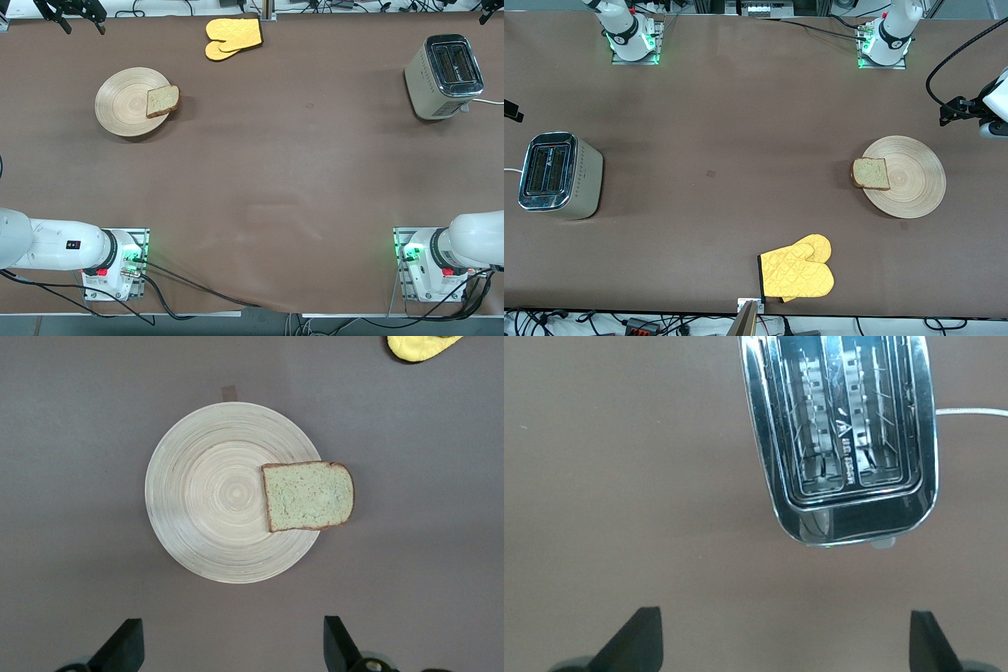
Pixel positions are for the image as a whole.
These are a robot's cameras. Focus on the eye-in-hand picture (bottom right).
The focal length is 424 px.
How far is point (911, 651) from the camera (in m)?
0.148
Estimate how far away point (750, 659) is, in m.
0.616
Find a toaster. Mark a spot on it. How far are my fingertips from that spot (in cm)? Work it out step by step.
Where the fingertips would meet: at (789, 619), depth: about 16.4 cm
Toaster: at (837, 388), depth: about 35.6 cm
Forward = object depth - fingertip depth = 35.6 - 16.4 = 19.2 cm
Right of the fingertips: about 2.7 cm
Down from the fingertips: about -12.6 cm
Total distance = sqrt(forward^2 + right^2 + down^2) = sqrt(19.2^2 + 2.7^2 + (-12.6)^2) = 23.1 cm
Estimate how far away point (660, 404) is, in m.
0.533
